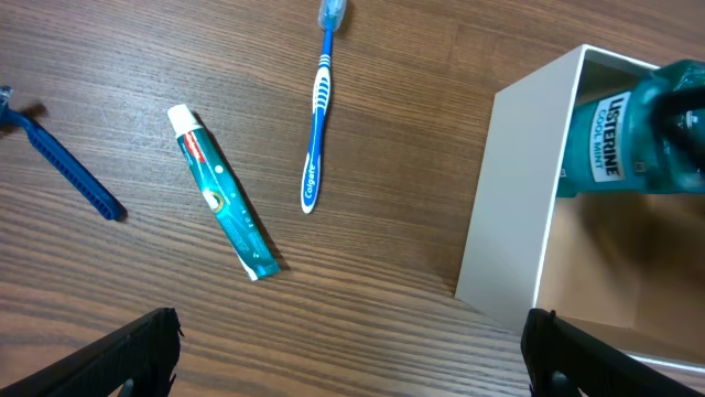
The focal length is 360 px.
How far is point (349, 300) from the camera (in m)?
0.29
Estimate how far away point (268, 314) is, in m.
0.28
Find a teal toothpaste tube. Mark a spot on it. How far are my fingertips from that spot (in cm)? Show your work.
Where the fingertips would meet: at (349, 326), depth ≈ 9.5 cm
Teal toothpaste tube: at (221, 193), depth ≈ 26.4 cm
Forward = object depth − fingertip depth = 26.4 − 9.5 = 16.9 cm
Right of the fingertips ≈ -9.6 cm
Down from the fingertips ≈ -3.8 cm
Straight-line distance = √(forward² + right² + down²) = √(16.9² + (-9.6)² + (-3.8)²) = 19.8 cm
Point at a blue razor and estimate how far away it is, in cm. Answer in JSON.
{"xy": [42, 141], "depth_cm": 25.7}
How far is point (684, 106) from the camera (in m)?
0.19
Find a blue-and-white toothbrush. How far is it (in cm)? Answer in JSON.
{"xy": [322, 98], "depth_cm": 28.3}
